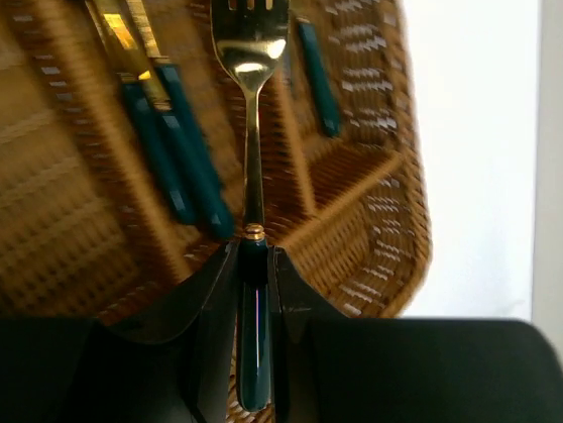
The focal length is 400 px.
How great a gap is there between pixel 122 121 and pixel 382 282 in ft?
0.774

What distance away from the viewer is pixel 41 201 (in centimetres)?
18.1

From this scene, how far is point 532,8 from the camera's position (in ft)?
1.631

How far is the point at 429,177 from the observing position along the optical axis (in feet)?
1.377

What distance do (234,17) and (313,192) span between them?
0.128 metres

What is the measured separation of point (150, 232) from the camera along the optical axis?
0.172 metres

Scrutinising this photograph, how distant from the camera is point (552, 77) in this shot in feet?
1.787

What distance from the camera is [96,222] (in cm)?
19.9

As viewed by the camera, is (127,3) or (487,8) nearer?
(127,3)

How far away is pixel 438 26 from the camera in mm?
375

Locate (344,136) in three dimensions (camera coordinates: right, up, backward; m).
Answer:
(0.048, 0.057, -0.303)

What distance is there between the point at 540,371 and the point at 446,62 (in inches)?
16.62

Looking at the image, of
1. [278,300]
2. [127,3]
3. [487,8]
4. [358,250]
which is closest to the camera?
[278,300]

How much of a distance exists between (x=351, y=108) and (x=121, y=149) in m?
0.185

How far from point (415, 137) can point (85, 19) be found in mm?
212

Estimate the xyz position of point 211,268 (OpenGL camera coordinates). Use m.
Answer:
(-0.021, -0.016, -0.115)

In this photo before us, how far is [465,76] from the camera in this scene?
426 mm

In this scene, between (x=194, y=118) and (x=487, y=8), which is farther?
(x=487, y=8)

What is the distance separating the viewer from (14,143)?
169 millimetres

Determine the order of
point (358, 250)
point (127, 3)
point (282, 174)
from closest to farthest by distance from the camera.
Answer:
point (127, 3)
point (282, 174)
point (358, 250)

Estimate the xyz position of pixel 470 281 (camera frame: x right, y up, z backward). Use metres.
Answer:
(0.259, -0.095, -0.551)

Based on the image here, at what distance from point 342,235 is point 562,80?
0.430m

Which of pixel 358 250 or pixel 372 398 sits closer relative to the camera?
pixel 372 398
